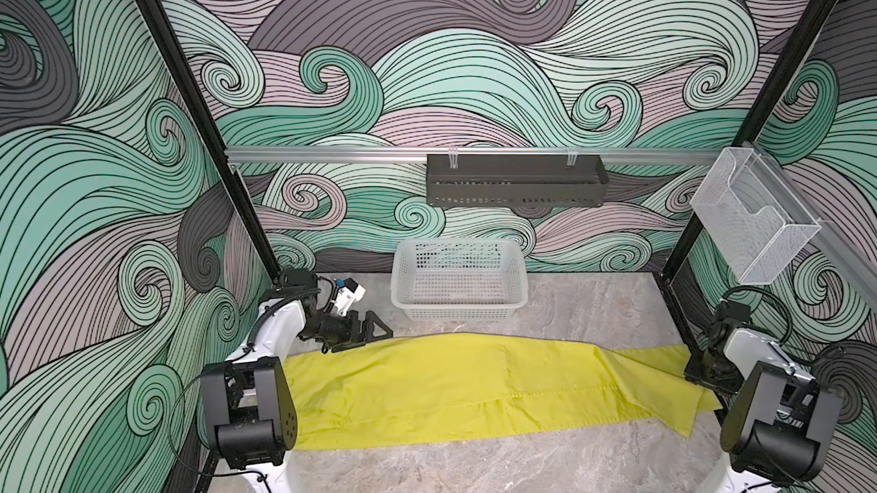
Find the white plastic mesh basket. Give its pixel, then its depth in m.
(436, 280), 1.214 m
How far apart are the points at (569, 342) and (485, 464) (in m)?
0.396
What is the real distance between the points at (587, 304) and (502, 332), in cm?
27.3
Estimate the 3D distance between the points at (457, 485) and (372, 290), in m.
0.601
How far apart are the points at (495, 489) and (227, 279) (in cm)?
80.4
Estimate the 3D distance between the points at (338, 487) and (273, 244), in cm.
71.4
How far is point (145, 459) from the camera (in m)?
0.751
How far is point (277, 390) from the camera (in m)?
0.509
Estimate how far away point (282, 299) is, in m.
0.653
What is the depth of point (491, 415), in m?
0.944
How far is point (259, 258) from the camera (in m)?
1.190
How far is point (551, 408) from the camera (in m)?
0.959
